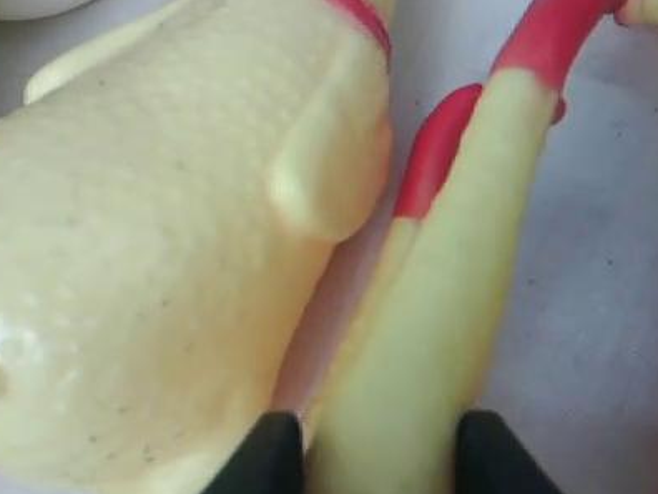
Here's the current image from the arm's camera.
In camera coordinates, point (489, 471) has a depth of 9.6 centimeters.
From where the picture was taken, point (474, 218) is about 12.0 centimeters away.
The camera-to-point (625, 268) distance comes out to 19.4 centimeters.
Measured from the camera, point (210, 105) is 16.0 centimeters away.
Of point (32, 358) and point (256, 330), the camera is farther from point (256, 330).
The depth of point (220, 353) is 15.4 centimeters.
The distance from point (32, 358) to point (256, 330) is 4.1 centimeters.
